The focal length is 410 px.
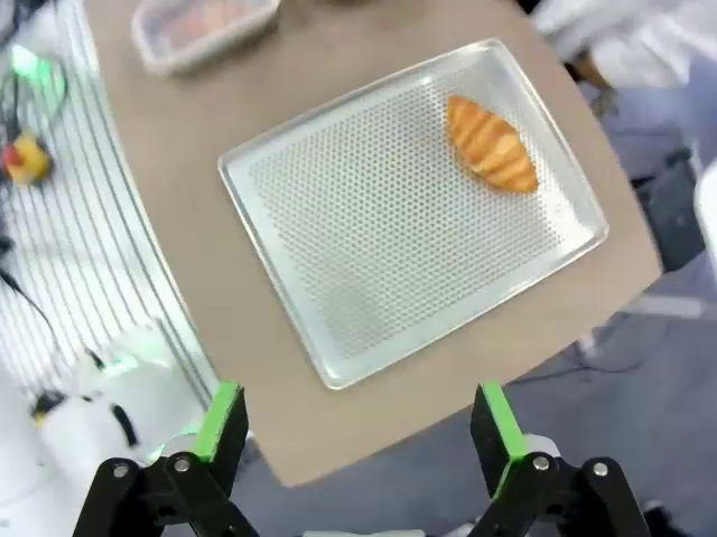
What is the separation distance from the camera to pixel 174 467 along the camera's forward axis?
0.268ft

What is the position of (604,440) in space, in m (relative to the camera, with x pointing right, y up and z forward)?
(1.045, -0.704, 1.413)

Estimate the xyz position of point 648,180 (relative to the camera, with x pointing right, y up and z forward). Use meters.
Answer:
(1.002, 0.330, 1.133)

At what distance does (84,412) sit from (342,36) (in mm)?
559

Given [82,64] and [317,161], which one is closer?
[317,161]

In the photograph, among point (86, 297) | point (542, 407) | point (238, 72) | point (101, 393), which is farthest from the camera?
point (542, 407)

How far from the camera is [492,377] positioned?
46.9 cm

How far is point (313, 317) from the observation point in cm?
45.9

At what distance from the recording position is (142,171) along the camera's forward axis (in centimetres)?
45.8

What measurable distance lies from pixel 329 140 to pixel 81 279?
49.1 cm

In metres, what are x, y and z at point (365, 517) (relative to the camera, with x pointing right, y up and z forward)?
(0.024, -0.936, 1.379)

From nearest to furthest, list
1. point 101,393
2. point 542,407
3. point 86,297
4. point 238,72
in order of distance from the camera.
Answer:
point 101,393 < point 238,72 < point 86,297 < point 542,407

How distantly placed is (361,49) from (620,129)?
152.1 centimetres

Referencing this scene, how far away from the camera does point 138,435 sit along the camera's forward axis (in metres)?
0.429

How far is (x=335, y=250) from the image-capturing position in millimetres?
462

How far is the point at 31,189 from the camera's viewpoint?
1.924ft

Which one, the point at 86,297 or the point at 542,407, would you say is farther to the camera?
the point at 542,407

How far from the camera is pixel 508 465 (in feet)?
0.318

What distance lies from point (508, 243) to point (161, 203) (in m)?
0.428

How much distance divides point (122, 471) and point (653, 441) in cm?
209.7

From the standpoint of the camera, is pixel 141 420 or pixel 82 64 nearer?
pixel 141 420

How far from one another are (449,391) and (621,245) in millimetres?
309

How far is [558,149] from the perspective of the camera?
47.4 centimetres
